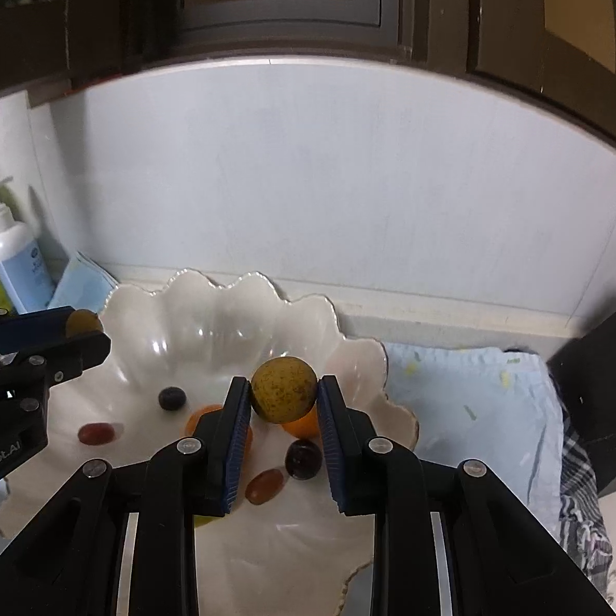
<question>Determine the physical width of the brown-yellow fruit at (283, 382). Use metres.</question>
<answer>0.024 m</answer>
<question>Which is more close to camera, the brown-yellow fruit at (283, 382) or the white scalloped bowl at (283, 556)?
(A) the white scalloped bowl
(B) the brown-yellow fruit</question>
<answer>(B) the brown-yellow fruit</answer>
